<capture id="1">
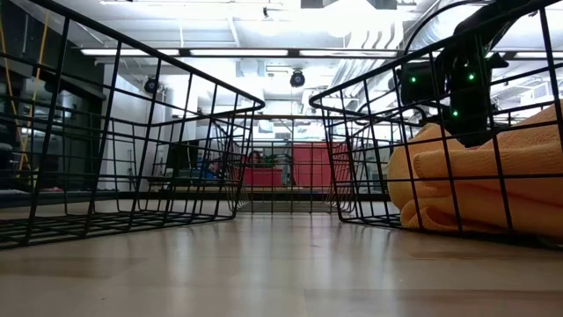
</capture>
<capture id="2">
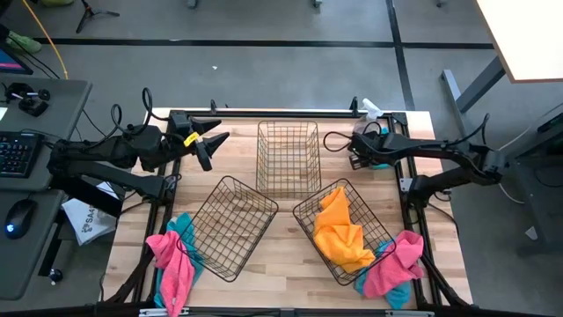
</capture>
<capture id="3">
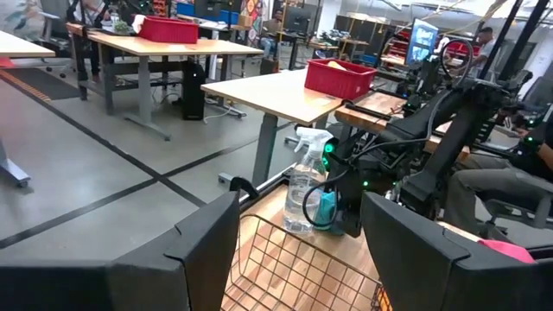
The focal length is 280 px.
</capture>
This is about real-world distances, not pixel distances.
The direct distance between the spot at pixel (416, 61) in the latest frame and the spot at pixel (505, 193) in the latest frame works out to 1.7m.
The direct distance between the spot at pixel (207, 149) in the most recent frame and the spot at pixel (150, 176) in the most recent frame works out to 0.7m.
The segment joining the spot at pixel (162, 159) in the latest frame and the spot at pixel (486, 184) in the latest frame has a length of 2.6m.
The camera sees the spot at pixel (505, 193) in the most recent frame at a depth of 1.8m.
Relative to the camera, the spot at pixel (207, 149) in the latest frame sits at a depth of 2.9m.
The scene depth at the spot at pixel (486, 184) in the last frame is 1.9m.
